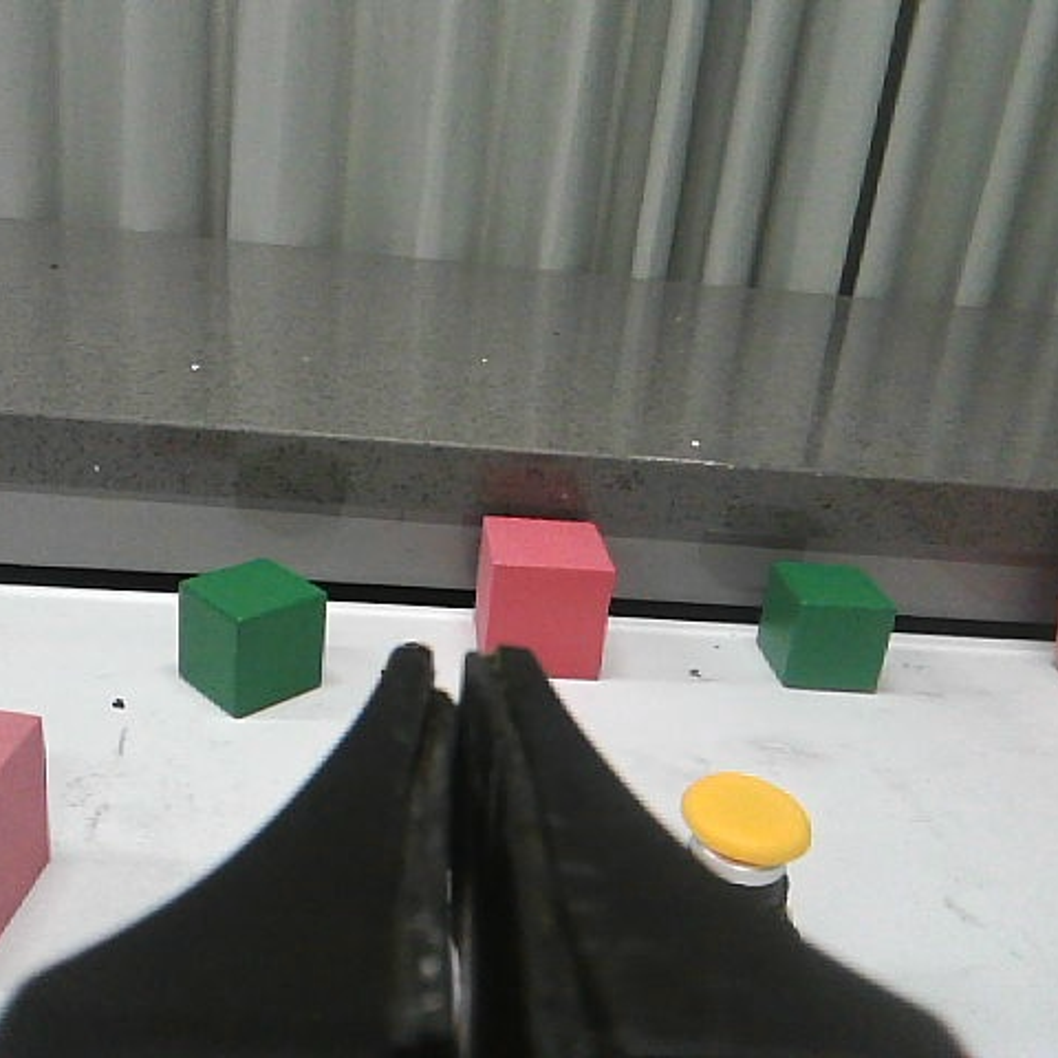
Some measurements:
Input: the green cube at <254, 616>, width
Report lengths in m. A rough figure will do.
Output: 0.06
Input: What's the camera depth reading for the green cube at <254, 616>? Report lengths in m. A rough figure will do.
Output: 0.46
